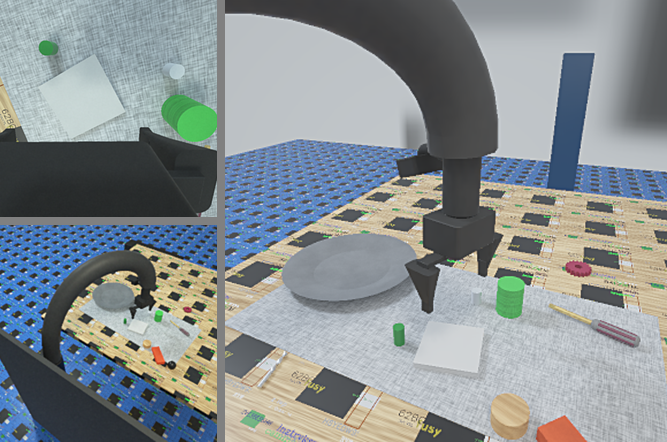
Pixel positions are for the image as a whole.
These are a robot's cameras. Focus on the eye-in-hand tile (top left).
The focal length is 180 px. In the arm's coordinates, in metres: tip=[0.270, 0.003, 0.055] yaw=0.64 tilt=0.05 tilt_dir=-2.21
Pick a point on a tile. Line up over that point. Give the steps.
Tile: pixel (82, 97)
Spot straight below the gripper: (84, 104)
Offset right in the picture ≈ -0.003 m
Offset up in the picture ≈ 0.010 m
Picture right, in the arm's axes = (cos(yaw), sin(yaw)) = (cos(0.64), sin(0.64)) = (0.802, 0.597)
Picture up, in the arm's axes = (-sin(yaw), cos(yaw)) = (-0.597, 0.802)
Move = offset right * picture right + offset up * picture up = -0.003 * (0.802, 0.597) + 0.010 * (-0.597, 0.802) = (-0.008, 0.006) m
Target = tip + move = (0.270, 0.003) + (-0.008, 0.006) = (0.262, 0.009) m
Distance to move = sqrt((-0.008)^2 + 0.006^2) = 0.010 m
Lined up before moving (within 0.02 m)? 0.010 < 0.02, so yes
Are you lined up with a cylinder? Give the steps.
Cylinder: pixel (189, 117)
Spot straight below the gripper: (84, 104)
Offset right in the picture ≈ 0.113 m
Offset up in the picture ≈ -0.002 m
Picture right, in the arm's axes = (cos(yaw), sin(yaw)) = (cos(0.64), sin(0.64)) = (0.802, 0.597)
Picture up, in the arm's axes = (-sin(yaw), cos(yaw)) = (-0.597, 0.802)
Move = offset right * picture right + offset up * picture up = 0.113 * (0.802, 0.597) + (-0.002) * (-0.597, 0.802) = (0.092, 0.066) m
Target = tip + move = (0.270, 0.003) + (0.092, 0.066) = (0.362, 0.069) m
Distance to move = sqrt(0.092^2 + 0.066^2) = 0.113 m
Lined up (within 0.02 m)? 0.113 >= 0.02, so no
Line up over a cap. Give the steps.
Cap: pixel (48, 48)
Spot straight below the gripper: (84, 104)
Offset right in the picture ≈ -0.037 m
Offset up in the picture ≈ 0.070 m
Picture right, in the arm's axes = (cos(yaw), sin(yaw)) = (cos(0.64), sin(0.64)) = (0.802, 0.597)
Picture up, in the arm's axes = (-sin(yaw), cos(yaw)) = (-0.597, 0.802)
Move = offset right * picture right + offset up * picture up = -0.037 * (0.802, 0.597) + 0.070 * (-0.597, 0.802) = (-0.071, 0.034) m
Target = tip + move = (0.270, 0.003) + (-0.071, 0.034) = (0.199, 0.037) m
Distance to move = sqrt((-0.071)^2 + 0.034^2) = 0.079 m
Lined up before moving (within 0.02 m)? 0.079 >= 0.02, so no
